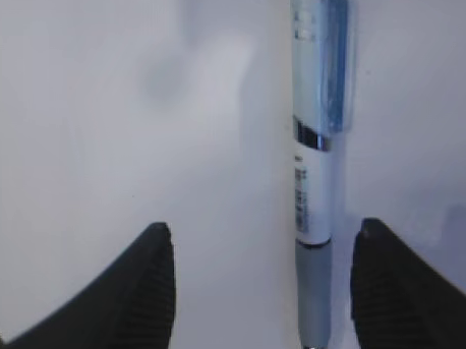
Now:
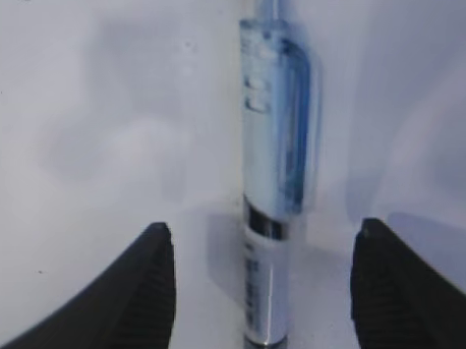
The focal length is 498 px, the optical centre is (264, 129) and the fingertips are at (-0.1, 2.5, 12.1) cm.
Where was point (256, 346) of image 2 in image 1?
[305, 246]
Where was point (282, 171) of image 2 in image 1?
[324, 93]
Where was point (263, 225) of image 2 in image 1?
[309, 138]
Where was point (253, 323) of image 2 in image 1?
[302, 225]
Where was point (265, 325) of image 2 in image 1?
[312, 226]
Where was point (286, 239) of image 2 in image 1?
[329, 151]
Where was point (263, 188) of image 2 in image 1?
[309, 107]
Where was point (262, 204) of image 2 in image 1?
[309, 120]
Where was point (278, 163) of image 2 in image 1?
[321, 86]
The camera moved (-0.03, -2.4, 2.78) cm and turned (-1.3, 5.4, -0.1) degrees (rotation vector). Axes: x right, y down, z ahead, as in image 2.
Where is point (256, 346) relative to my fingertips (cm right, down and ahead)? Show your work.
In image 1: (305, 246)
Lens distortion: small
With the camera's turn undone = (305, 246) rotated by (1.3, -5.4, 0.1) degrees = (258, 234)
Disparity in y = 234 − 346 = -112 px
Pixels from centre = 234 − 129 = 105 px
Depth = (focal length × move down − pixels from centre × move ahead) ÷ disparity = (498 × (-2.4) − 105 × 2.78) ÷ (-112) = (-1195.2 − 291.9) ÷ (-112) = -1487.1 ÷ (-112) = 13.3 cm
Right of the camera = (x − centre x) × depth ÷ focal length = (256 − 264) × 13.3 ÷ 498 = -0.2 cm
Down from the camera = (y − centre y) × depth ÷ focal length = (346 − 129) × 13.3 ÷ 498 = 5.8 cm
From the fingertips = (right, down, depth) − fingertips = (-0.2, 5.8, 13.3) − (-0.1, 2.5, 12.1) = (-0.1, 3.3, 1.2) cm
Between the fingers? no
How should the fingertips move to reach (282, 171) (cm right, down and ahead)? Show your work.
In image 1: (324, 93)
Lens distortion: small
With the camera's turn undone = (324, 93) rotated by (1.3, -5.4, 0.1) degrees = (277, 82)
Disparity in y = 82 − 171 = -89 px
Pixels from centre = 82 − 129 = -47 px
Depth = (focal length × move down − pixels from centre × move ahead) ÷ disparity = (498 × (-2.4) − (-47) × 2.78) ÷ (-89) = (-1195.2 − (-130.66)) ÷ (-89) = -1064.54 ÷ (-89) = 12.0 cm
Right of the camera = (x − centre x) × depth ÷ focal length = (282 − 264) × 12.0 ÷ 498 = 0.4 cm
Down from the camera = (y − centre y) × depth ÷ focal length = (171 − 129) × 12.0 ÷ 498 = 1.0 cm
From the fingertips = (right, down, depth) − fingertips = (0.4, 1.0, 12.0) − (-0.1, 2.5, 12.1) = (0.5, -1.5, -0.1) cm
Between the fingers? maybe
